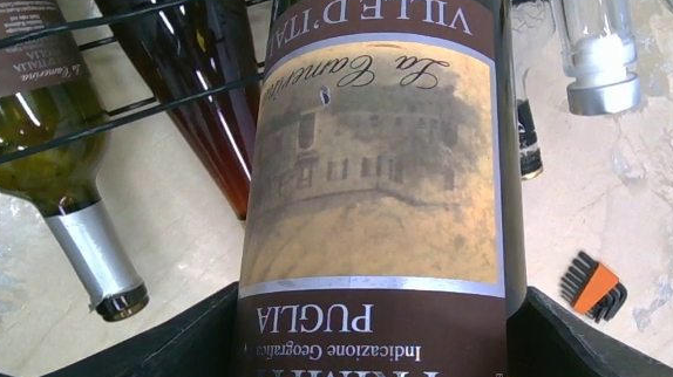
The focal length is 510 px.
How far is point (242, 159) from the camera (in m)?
0.296
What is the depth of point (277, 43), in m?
0.127
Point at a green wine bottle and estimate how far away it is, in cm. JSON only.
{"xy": [382, 272], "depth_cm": 9.9}
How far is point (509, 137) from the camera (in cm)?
12.5
